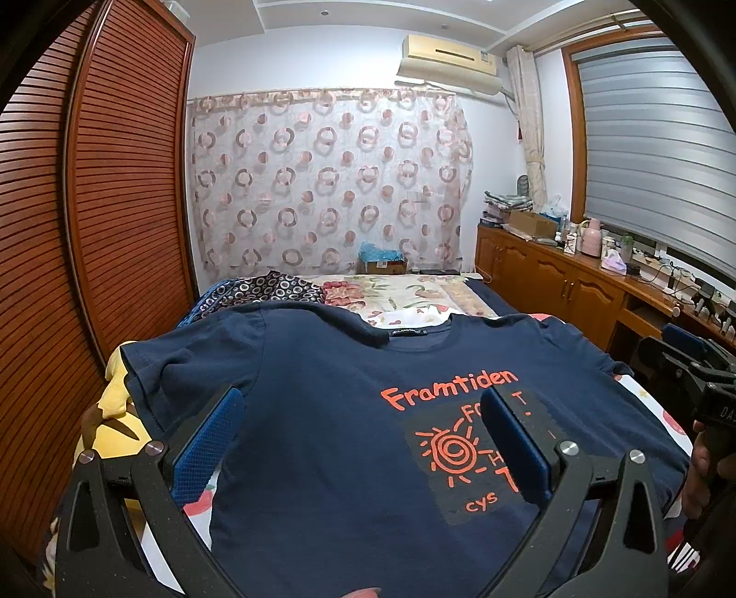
nearest pick (pixel <417, 336>, pixel <260, 339>): Pixel <260, 339>.
less depth (pixel <588, 265> vs pixel <423, 505>): Pixel <423, 505>.
pixel <221, 520> depth: 16.8 cm.
pixel <382, 540> depth: 16.8 cm.
pixel <469, 194> z distance from camera: 201.3 cm.
